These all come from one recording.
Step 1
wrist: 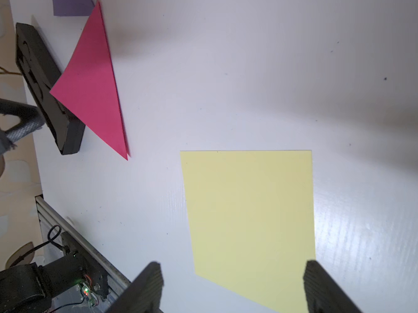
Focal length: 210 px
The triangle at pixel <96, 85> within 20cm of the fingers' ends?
no
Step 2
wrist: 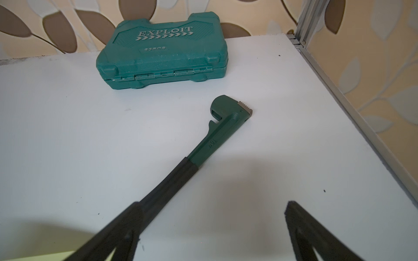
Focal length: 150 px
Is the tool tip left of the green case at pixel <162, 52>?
no
